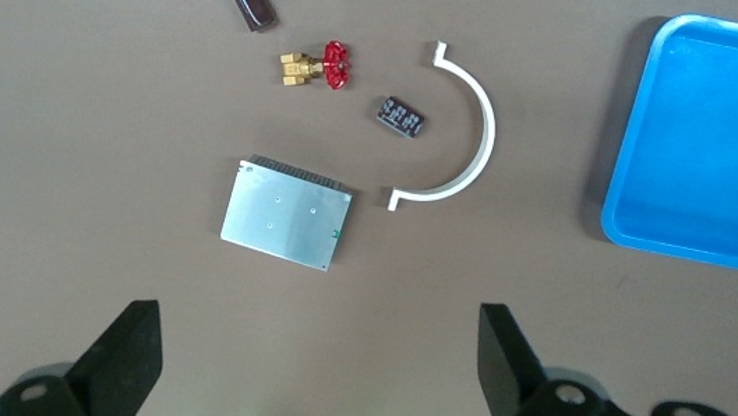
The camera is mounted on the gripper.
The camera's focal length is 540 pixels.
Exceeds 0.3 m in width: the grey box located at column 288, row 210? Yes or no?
No.

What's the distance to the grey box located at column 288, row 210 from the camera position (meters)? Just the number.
0.612

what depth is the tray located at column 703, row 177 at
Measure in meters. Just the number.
0.619

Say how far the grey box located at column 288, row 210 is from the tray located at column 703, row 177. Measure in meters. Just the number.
0.480

